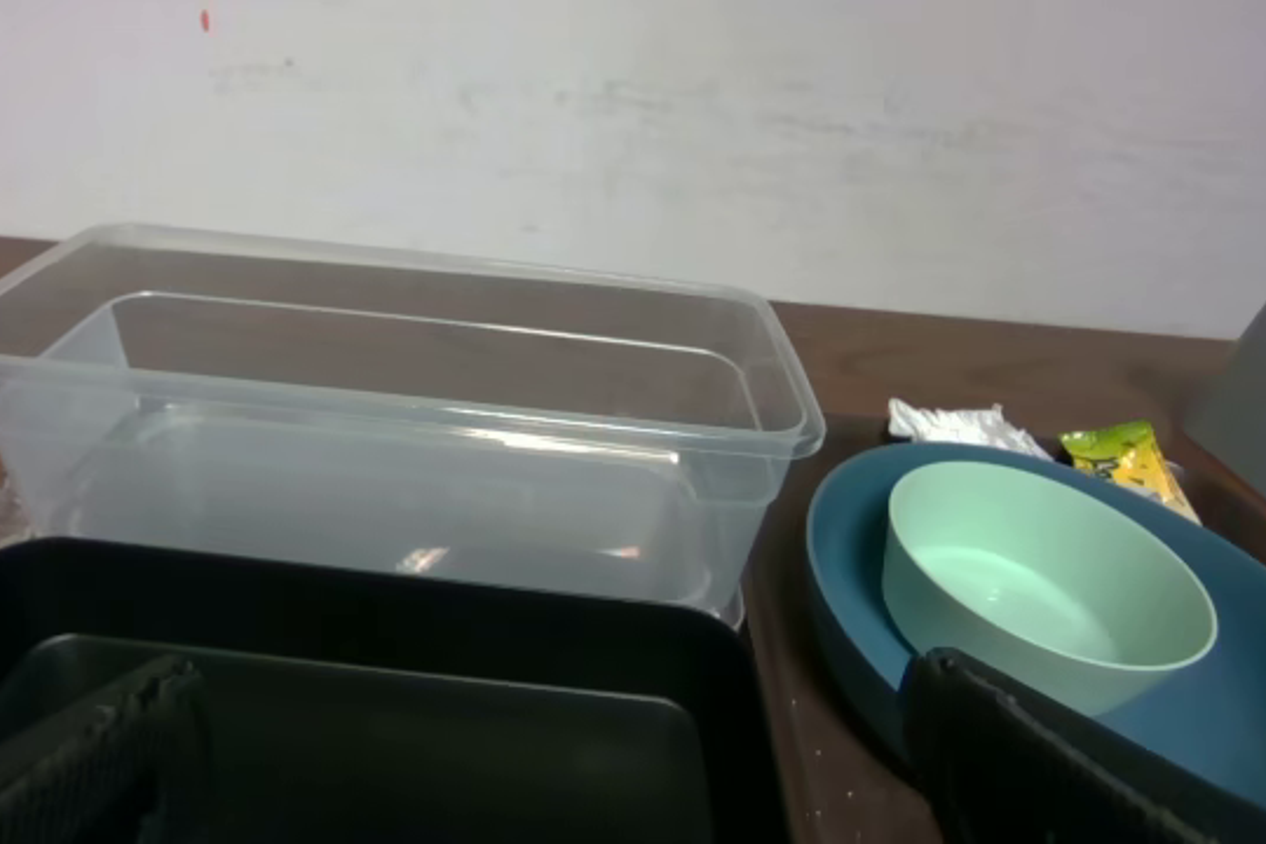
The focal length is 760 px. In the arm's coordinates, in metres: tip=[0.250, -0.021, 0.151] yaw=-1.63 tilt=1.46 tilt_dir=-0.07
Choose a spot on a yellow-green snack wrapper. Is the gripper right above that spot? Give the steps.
Yellow-green snack wrapper: pixel (1117, 453)
Going straight down, the gripper lands: below the image
Offset right in the image ≈ 0.328 m
Offset up in the image ≈ 0.283 m
Image right, in the arm's axes = (cos(yaw), sin(yaw)) = (cos(-1.63), sin(-1.63)) = (-0.059, -0.998)
Image up, in the arm's axes = (-sin(yaw), cos(yaw)) = (0.998, -0.059)
Move = offset right × image right + offset up × image up = 0.328 × (-0.059, -0.998) + 0.283 × (0.998, -0.059) = (0.263, -0.344) m
Goal = tip + move = (0.250, -0.021) + (0.263, -0.344) = (0.513, -0.365) m
Distance to move = √(0.263² + (-0.344)²) = 0.433 m
Lined up (within 0.02 m)? 0.433 ≥ 0.02, so no
